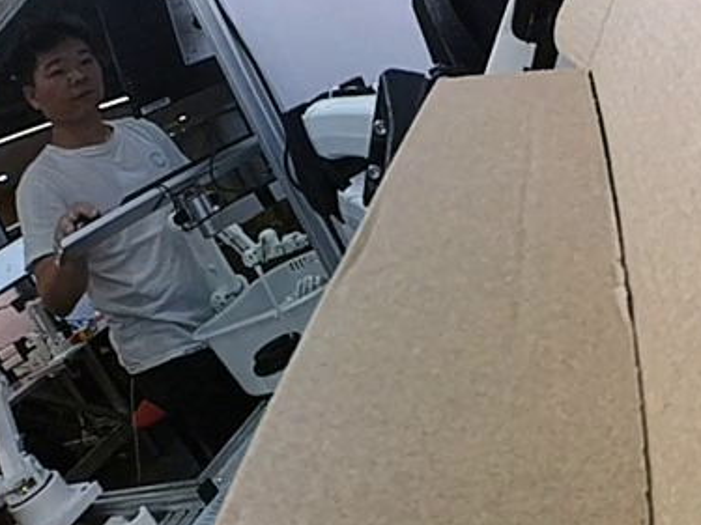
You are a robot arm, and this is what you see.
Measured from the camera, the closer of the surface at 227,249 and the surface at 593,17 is the surface at 593,17.
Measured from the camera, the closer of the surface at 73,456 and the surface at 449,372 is the surface at 449,372.
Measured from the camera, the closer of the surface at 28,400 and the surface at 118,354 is the surface at 118,354.
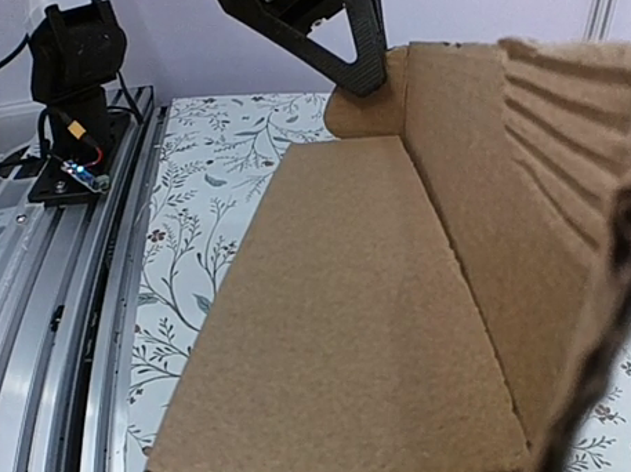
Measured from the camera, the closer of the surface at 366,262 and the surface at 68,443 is the surface at 366,262.
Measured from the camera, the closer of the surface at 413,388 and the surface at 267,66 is the surface at 413,388.
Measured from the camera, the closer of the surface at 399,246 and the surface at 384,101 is the surface at 399,246.
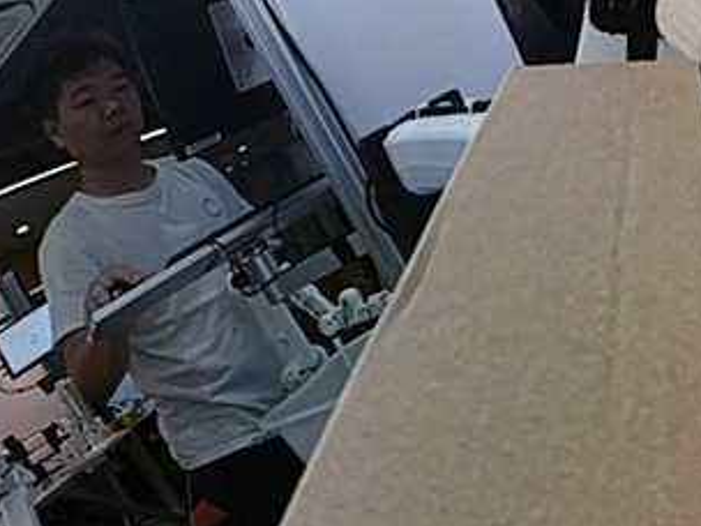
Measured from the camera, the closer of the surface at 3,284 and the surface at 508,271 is the surface at 508,271.
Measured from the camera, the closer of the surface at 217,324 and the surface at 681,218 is the surface at 681,218.
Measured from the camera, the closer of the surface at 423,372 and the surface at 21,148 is the surface at 423,372.
